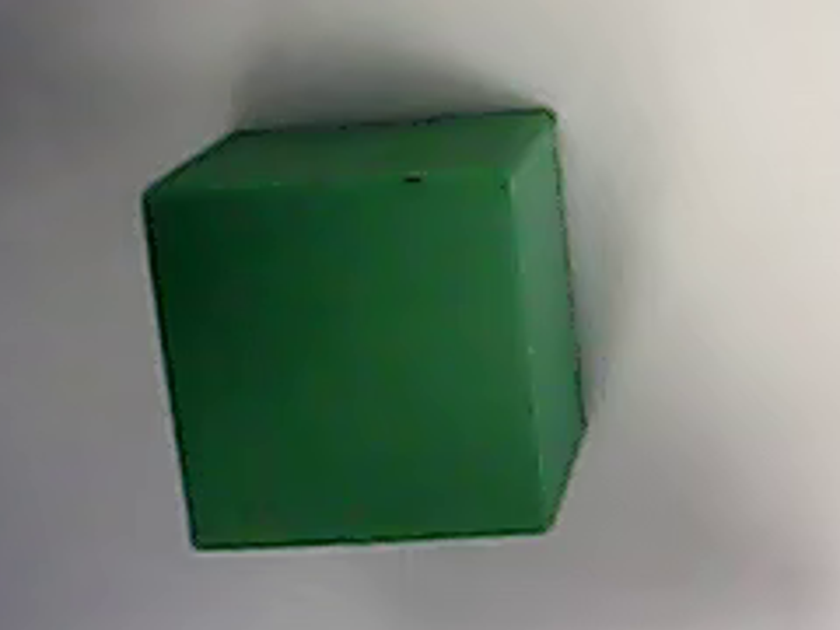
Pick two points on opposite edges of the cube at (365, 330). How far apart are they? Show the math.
Real size ≈ 2.5 cm
Edges: (350, 128), (381, 540)
Apparent size = sqrt((381 - 350)^2 + (540 - 128)^2) = 413 px
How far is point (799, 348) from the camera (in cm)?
12.2
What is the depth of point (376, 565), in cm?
12.5
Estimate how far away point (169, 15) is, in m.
0.116
